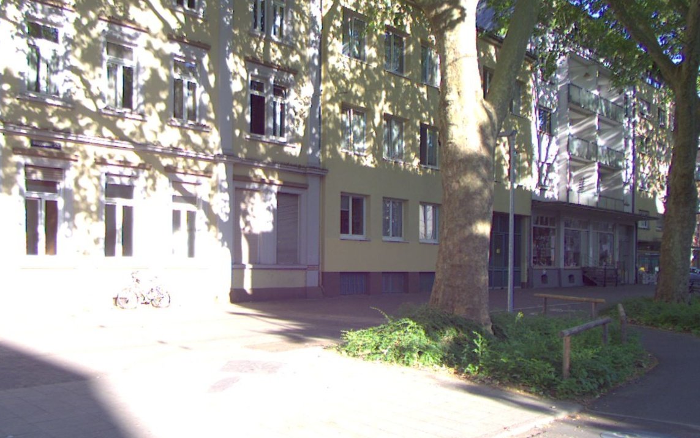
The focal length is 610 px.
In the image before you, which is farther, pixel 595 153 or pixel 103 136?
pixel 595 153

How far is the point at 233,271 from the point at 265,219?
7.45 feet

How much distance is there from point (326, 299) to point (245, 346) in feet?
36.1

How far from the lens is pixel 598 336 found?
10185mm

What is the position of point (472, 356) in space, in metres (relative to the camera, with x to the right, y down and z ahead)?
(1.79, 1.96, 9.22)

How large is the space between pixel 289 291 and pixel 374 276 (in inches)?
187

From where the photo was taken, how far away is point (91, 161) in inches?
651

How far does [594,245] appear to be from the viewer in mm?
41592

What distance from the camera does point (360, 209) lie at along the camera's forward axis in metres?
25.6

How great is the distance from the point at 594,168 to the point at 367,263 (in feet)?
74.9

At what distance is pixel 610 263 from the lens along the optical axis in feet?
143

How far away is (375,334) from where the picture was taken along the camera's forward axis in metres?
10.2

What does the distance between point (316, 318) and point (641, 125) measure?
4084 centimetres

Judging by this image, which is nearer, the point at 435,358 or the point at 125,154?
the point at 435,358

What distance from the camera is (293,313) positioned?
16.6 m

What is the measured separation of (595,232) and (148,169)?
32222mm

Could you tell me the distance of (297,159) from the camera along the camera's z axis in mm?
22515

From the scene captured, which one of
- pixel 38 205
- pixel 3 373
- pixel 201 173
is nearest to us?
pixel 3 373

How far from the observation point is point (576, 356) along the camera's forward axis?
28.2ft

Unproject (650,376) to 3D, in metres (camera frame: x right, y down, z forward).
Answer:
(4.09, 2.10, 8.93)

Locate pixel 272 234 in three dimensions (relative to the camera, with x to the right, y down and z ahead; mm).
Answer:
(-2761, 523, 21383)

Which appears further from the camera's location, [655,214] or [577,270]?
[655,214]

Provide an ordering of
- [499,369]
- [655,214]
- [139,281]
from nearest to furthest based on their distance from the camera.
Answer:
[499,369], [139,281], [655,214]
